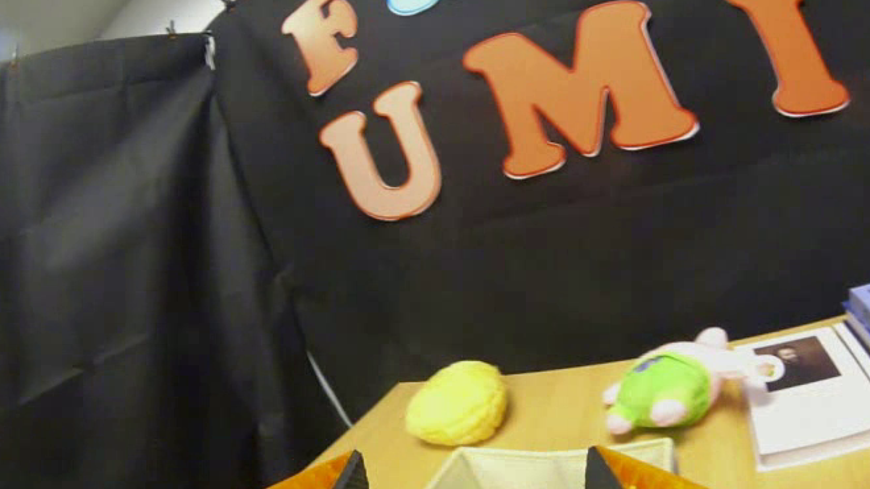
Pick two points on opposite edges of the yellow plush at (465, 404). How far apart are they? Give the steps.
True size: about 15.3 cm
Edge pixels: (407, 404), (510, 404)
Apparent size = 510 - 407 = 103 px
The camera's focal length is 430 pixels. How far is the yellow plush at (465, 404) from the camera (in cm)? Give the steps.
Distance from the camera = focal length * true size / apparent size = 430 * 15.3 / 103 = 63.9 cm
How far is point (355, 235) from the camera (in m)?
0.936
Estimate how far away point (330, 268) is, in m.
0.998
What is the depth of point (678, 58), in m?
0.569
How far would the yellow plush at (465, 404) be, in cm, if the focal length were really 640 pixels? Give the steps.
Distance from the camera = focal length * true size / apparent size = 640 * 15.3 / 103 = 95.1 cm
